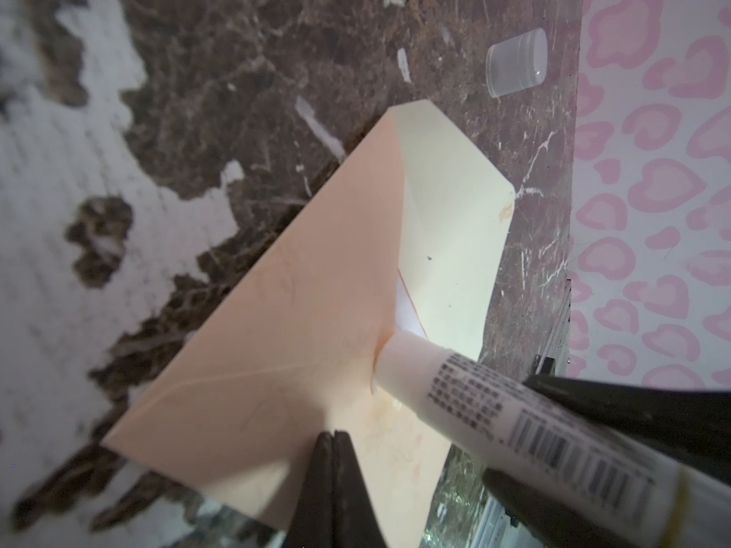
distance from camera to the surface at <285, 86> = 7.5 centimeters
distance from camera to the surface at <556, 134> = 36.4 centimeters
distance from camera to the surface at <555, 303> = 47.1 centimeters
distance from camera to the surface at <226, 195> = 6.5 centimeters
